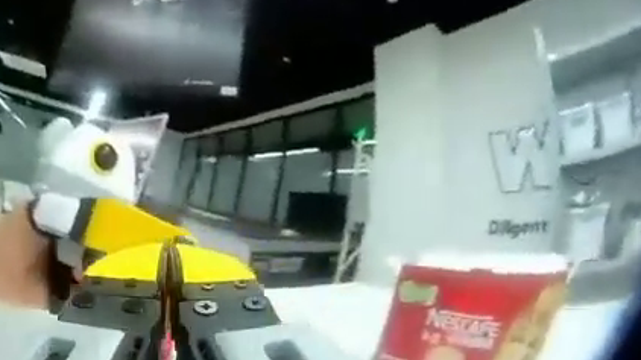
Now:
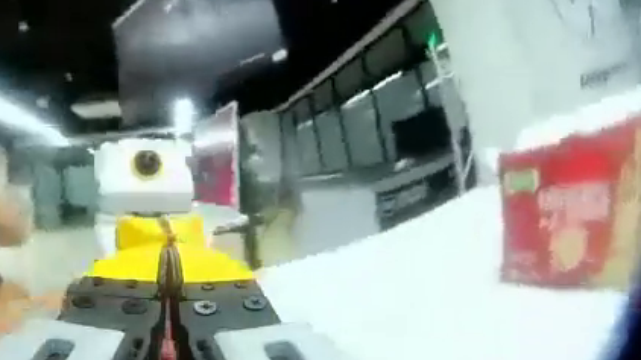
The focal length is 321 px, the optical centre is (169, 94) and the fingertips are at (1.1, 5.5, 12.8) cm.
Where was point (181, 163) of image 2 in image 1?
[131, 167]
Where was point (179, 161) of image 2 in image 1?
[130, 165]
